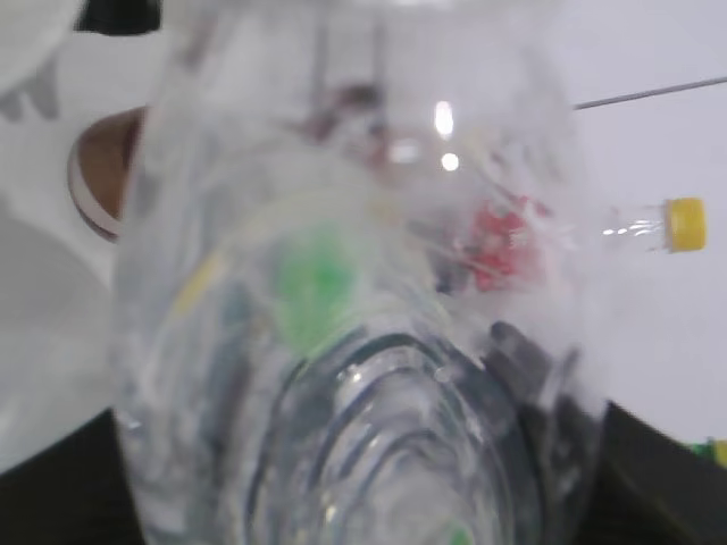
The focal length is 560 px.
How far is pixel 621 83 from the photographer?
0.415 meters

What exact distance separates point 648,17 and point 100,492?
0.476m

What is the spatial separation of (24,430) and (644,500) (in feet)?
0.656

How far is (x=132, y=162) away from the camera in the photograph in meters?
0.198

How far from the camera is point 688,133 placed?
415 millimetres

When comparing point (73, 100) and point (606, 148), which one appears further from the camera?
point (606, 148)

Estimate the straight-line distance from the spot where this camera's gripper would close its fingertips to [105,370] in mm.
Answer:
145

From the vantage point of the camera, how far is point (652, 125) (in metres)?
0.413

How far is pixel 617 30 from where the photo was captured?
41.7 cm

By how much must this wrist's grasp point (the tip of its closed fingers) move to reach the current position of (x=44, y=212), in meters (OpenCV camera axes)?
(-0.117, -0.040, 0.085)

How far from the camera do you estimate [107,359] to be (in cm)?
22.3

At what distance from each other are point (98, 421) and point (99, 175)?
14.4cm

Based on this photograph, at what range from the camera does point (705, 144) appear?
16.43 inches

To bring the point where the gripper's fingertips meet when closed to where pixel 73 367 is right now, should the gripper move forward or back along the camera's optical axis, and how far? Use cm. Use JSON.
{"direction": "forward", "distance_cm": 8.9}

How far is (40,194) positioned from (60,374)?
2.60 inches

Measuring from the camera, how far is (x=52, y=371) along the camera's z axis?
0.203 meters

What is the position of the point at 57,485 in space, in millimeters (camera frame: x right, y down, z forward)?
(-36, 27, 66)

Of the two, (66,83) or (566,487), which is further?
(66,83)

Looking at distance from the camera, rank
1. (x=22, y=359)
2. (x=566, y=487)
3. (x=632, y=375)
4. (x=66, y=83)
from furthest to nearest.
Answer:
(x=632, y=375)
(x=66, y=83)
(x=22, y=359)
(x=566, y=487)

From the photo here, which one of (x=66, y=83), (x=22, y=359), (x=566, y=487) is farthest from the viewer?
(x=66, y=83)

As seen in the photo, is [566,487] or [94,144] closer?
[566,487]

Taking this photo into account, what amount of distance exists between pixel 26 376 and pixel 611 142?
1.273 ft

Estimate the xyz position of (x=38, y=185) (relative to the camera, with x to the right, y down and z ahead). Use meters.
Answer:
(-0.119, -0.024, 0.205)

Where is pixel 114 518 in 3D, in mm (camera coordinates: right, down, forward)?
(-29, 31, 65)

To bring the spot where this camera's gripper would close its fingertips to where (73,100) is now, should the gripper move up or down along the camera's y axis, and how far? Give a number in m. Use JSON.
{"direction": "up", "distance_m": 0.085}

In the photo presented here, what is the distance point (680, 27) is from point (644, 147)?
0.319 ft

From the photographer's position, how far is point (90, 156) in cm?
20.5
